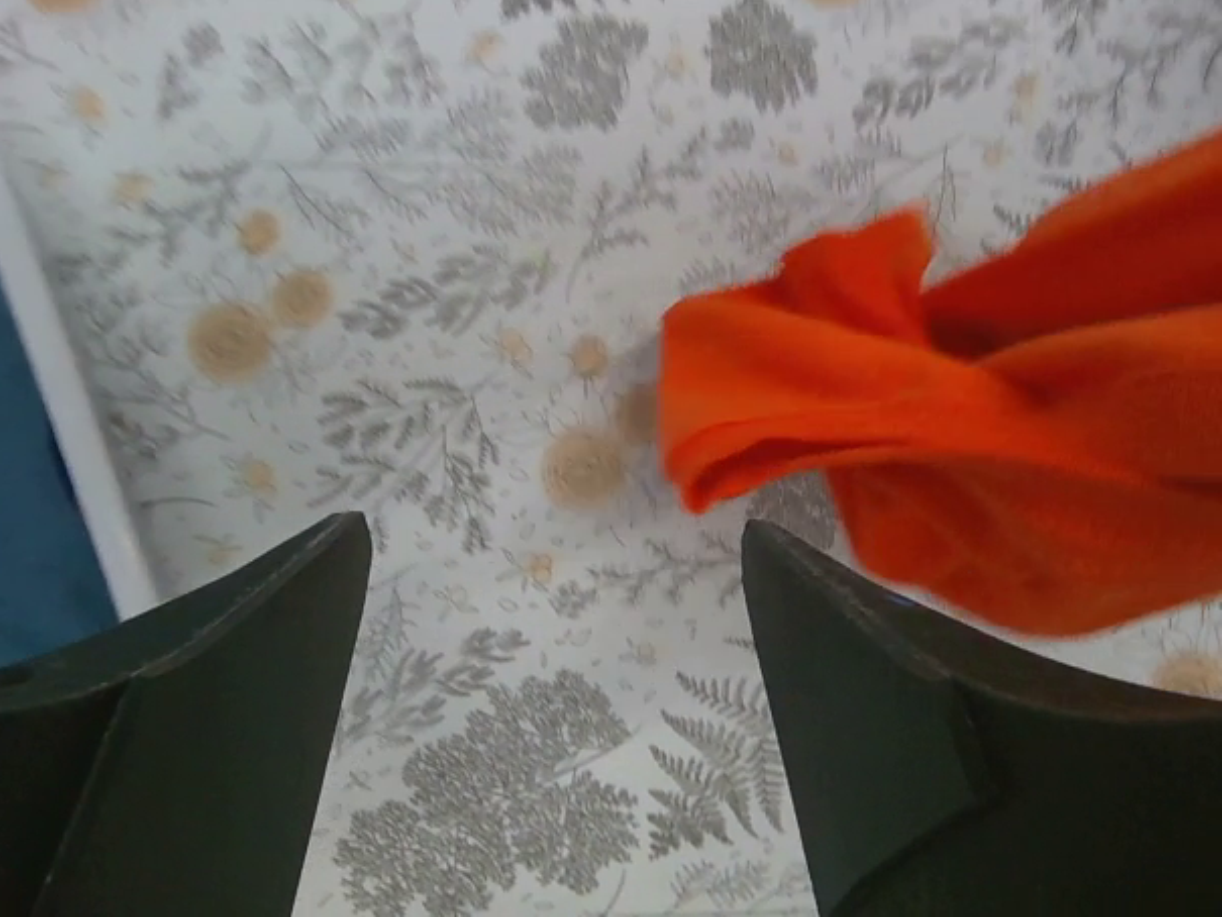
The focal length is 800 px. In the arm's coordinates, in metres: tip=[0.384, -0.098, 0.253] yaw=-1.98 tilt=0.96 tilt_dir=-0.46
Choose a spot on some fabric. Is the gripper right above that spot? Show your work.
Fabric: pixel (17, 588)
Where the gripper would land: (525, 515)
Gap right in the image ≈ -0.195 m
Gap up in the image ≈ -0.028 m
Image right, in the arm's axes = (cos(yaw), sin(yaw)) = (cos(-1.98), sin(-1.98)) = (-0.398, -0.917)
Image up, in the arm's axes = (-sin(yaw), cos(yaw)) = (0.917, -0.398)
Move = gap right × image right + gap up × image up = -0.195 × (-0.398, -0.917) + (-0.028) × (0.917, -0.398) = (0.052, 0.190) m
Target = tip + move = (0.384, -0.098) + (0.052, 0.190) = (0.436, 0.092) m
Length of the move = √(0.052² + 0.190²) = 0.197 m
Lined up (within 0.02 m)? 0.197 ≥ 0.02, so no
